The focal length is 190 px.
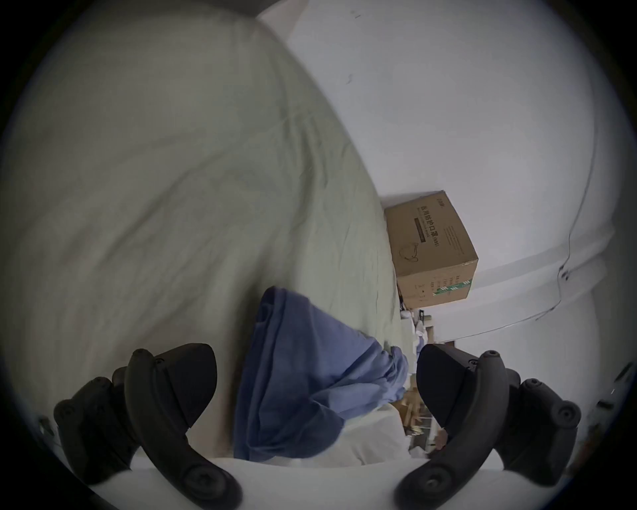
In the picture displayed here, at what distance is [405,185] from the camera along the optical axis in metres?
1.173

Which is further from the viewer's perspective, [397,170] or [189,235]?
[397,170]

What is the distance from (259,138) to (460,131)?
1.238m

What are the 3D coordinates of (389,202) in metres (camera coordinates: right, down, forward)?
(0.525, -0.396, 1.311)

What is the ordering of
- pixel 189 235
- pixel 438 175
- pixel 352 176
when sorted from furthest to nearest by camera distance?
pixel 438 175 > pixel 352 176 > pixel 189 235

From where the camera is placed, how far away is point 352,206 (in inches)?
20.57

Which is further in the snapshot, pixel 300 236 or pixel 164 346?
pixel 300 236

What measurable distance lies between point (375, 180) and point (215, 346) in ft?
4.236

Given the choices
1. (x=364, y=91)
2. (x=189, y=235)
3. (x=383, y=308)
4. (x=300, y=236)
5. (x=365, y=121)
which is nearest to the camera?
(x=189, y=235)

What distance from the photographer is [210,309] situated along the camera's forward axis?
0.119 meters

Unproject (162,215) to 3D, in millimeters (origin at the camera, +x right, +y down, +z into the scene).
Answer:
(-110, -28, 101)

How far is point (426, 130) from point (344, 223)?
3.179 feet

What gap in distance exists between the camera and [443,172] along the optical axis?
102.1 cm

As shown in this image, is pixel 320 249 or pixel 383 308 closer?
pixel 320 249

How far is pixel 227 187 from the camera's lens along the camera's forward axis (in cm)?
15.9

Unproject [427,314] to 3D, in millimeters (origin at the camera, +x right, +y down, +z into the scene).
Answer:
(1888, 1021, 2852)

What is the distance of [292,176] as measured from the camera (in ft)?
0.881

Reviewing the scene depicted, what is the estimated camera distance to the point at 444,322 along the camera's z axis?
8.376 ft

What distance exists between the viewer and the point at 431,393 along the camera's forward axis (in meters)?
0.062

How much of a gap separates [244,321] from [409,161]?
1.271 metres

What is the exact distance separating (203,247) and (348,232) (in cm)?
34.1

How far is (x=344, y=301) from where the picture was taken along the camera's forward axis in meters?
0.322

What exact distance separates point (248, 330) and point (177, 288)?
0.068m
